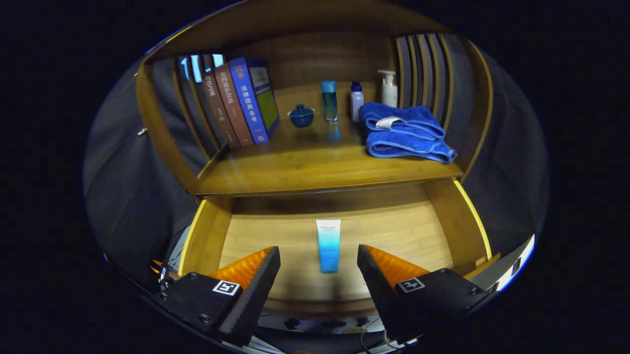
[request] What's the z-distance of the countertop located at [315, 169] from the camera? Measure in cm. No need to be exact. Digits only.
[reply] 27
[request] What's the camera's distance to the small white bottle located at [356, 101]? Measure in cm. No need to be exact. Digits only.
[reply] 35
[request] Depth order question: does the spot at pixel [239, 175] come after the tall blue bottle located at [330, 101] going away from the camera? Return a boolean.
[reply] False
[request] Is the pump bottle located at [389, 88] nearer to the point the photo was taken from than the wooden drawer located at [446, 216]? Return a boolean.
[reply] False
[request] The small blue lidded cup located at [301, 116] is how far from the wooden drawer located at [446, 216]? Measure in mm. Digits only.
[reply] 429
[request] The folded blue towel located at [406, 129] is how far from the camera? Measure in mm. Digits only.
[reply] 238
